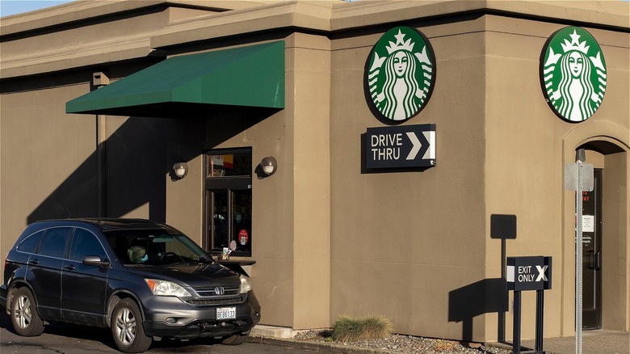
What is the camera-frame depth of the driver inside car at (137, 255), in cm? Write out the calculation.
Edges: (127, 254), (147, 254)
Physical size across the view: about 27.4 cm
Size in pixels = 147 - 127 = 20 px
Focal length: about 960 px
Depth = focal length * physical size / size in pixels = 960 * 27.4 / 20 = 1315.2 cm
